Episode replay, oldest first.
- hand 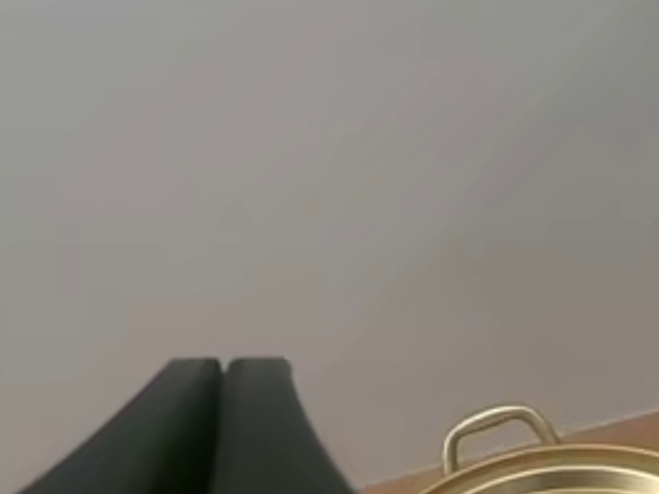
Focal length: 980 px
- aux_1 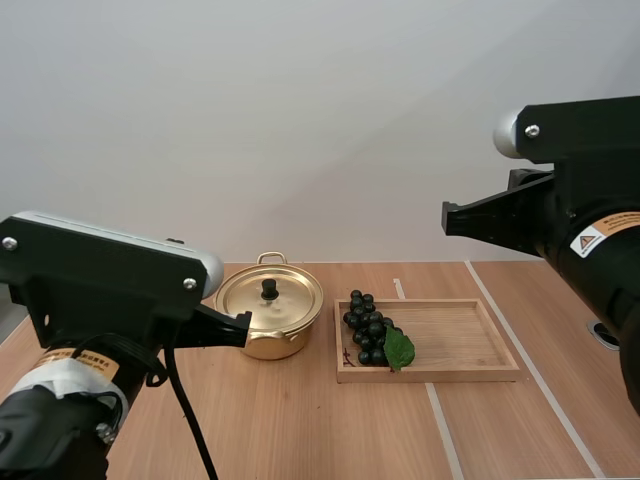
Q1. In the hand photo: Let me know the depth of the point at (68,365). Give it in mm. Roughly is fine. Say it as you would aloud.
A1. five hundred thirty-nine millimetres

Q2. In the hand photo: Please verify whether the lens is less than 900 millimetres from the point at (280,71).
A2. yes

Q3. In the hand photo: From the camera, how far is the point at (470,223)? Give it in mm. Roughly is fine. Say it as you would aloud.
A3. five hundred twenty-two millimetres

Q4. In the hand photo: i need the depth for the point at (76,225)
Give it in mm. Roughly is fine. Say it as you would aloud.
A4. five hundred nine millimetres

